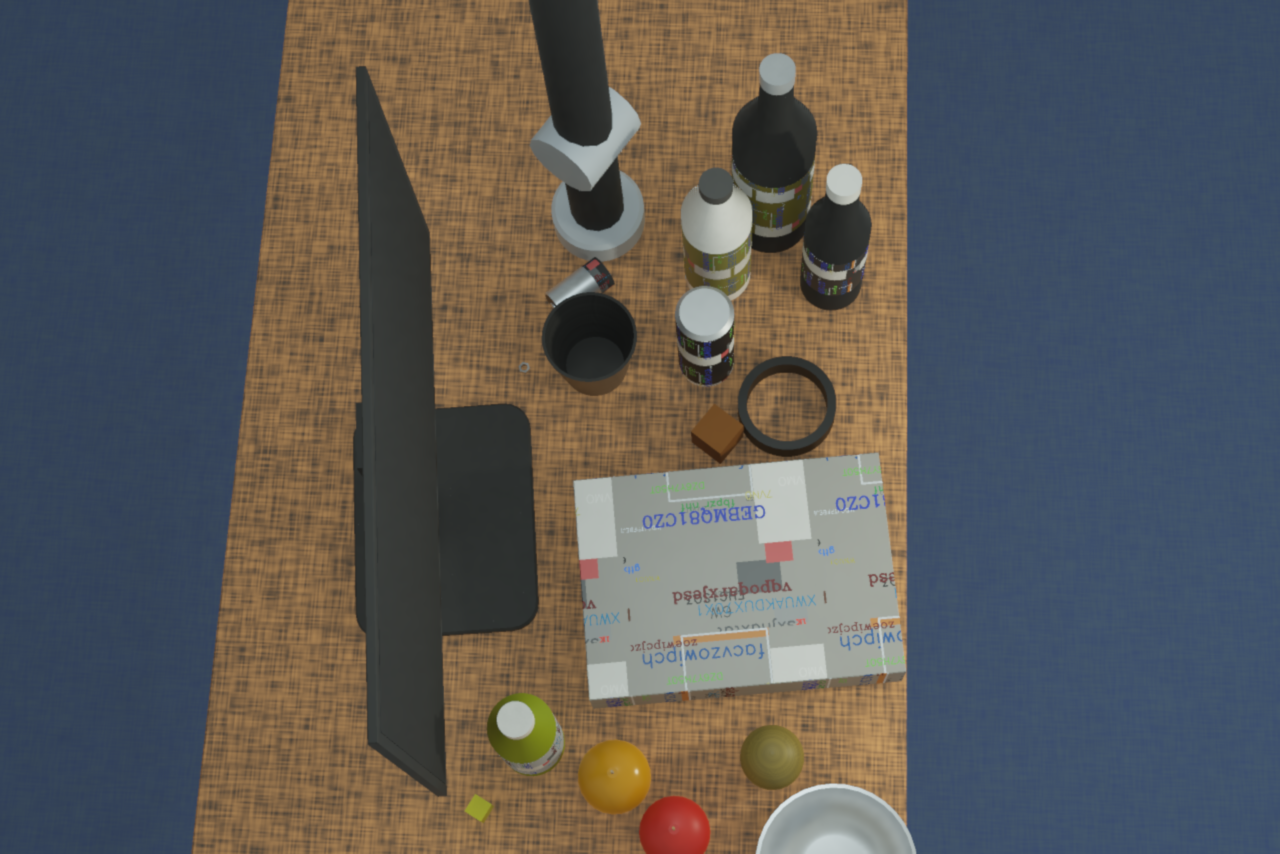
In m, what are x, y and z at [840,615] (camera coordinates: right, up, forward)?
(0.179, -0.168, 1.656)

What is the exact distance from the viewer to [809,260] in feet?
5.613

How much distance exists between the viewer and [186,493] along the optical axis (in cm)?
250.3

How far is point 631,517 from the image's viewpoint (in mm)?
1692

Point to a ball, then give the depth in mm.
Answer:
(772, 757), 1614 mm

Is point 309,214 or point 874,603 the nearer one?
point 874,603

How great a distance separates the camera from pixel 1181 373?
248.8 centimetres

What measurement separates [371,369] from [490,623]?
0.405 metres

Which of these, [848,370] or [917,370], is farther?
[917,370]

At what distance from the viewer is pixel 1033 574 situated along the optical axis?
2415 millimetres

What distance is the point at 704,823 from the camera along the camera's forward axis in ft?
5.289

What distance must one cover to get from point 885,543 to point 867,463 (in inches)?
3.01

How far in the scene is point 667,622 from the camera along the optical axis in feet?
5.451

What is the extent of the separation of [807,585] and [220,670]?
0.547m

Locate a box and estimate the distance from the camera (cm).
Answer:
(737,581), 167.0 cm

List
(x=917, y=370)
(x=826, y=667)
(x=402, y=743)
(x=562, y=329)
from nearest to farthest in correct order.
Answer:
(x=402, y=743)
(x=826, y=667)
(x=562, y=329)
(x=917, y=370)

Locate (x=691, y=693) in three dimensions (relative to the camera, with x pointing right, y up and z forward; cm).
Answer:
(4.6, -23.7, 165.4)

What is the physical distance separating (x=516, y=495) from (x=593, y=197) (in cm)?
28.7

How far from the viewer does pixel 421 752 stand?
147.6 centimetres
